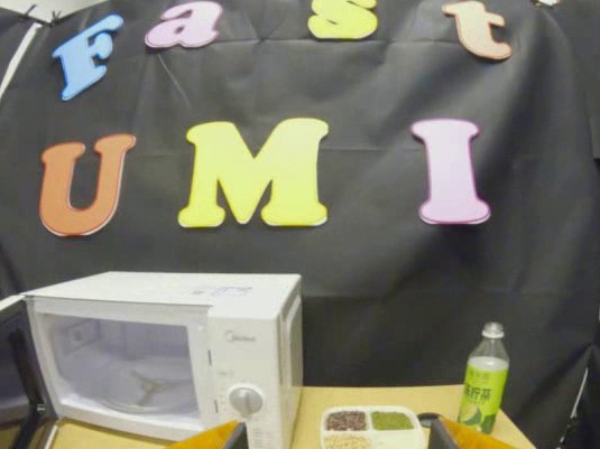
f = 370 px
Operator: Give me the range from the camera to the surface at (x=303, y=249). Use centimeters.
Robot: 82.2 centimeters
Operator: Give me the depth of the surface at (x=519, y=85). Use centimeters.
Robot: 76.8 centimeters
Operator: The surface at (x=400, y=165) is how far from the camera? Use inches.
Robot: 32.0 inches
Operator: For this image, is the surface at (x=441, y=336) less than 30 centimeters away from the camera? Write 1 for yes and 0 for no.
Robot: 0
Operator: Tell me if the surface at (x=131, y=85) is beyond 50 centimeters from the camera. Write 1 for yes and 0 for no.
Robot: 1
